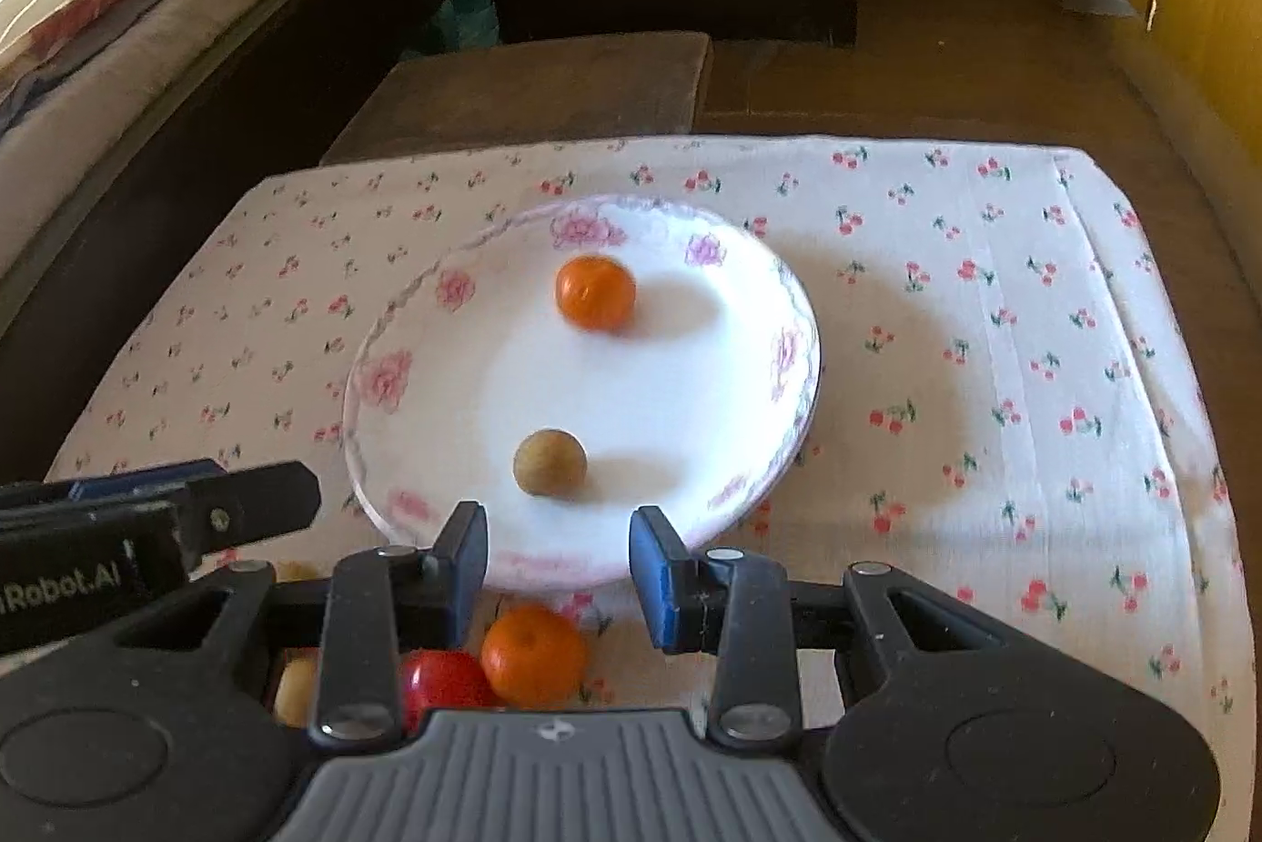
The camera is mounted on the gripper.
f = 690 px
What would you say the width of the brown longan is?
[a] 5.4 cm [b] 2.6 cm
[b] 2.6 cm
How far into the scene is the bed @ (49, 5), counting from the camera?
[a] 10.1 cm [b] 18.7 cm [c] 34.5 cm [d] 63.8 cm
[c] 34.5 cm
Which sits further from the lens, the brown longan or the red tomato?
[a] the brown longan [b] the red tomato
[a] the brown longan
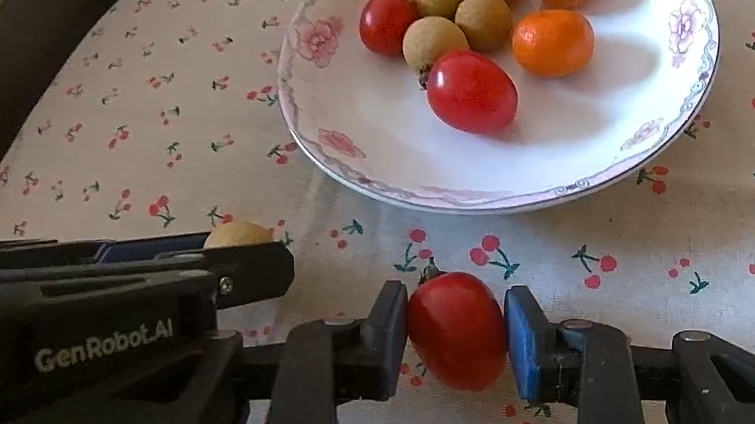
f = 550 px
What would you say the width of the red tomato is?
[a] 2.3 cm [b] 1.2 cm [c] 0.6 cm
[a] 2.3 cm
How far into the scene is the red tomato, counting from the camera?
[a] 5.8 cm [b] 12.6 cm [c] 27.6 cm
[b] 12.6 cm
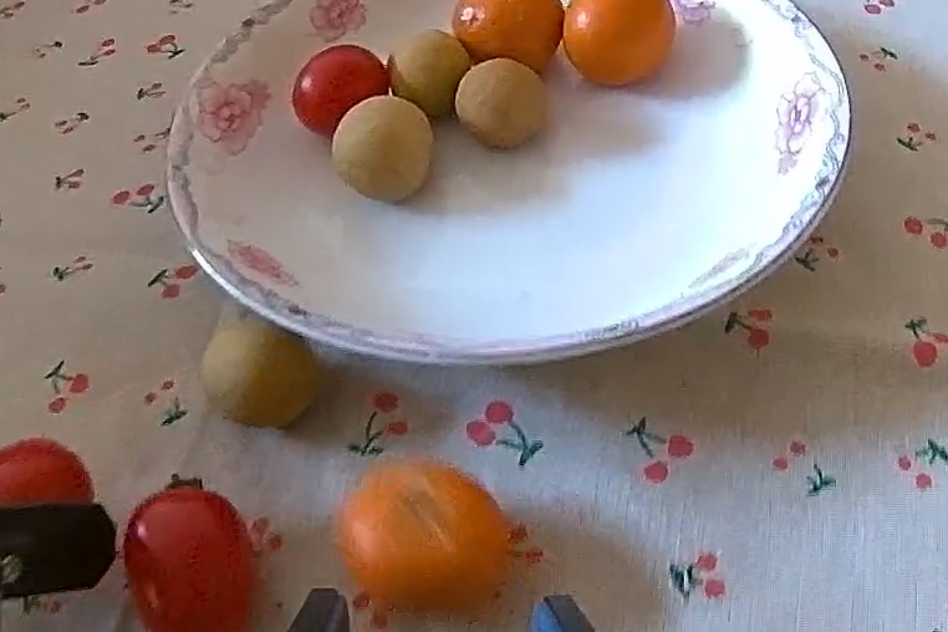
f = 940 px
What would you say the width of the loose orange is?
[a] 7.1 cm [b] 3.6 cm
[b] 3.6 cm
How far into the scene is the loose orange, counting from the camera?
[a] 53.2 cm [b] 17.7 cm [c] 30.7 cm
[b] 17.7 cm
